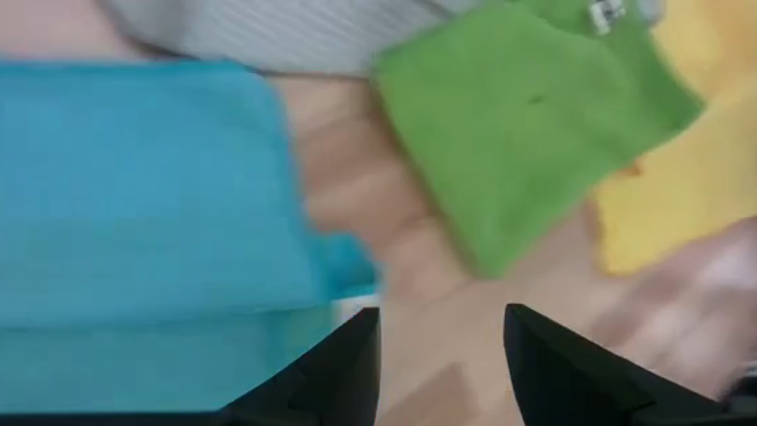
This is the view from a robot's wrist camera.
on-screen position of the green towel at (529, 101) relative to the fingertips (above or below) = above
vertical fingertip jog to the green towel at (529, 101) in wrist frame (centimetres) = 4.9 up
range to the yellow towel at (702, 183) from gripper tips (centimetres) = 41.5
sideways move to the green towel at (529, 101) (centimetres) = 7.0 to the right
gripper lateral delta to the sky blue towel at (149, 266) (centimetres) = 12.2 to the left
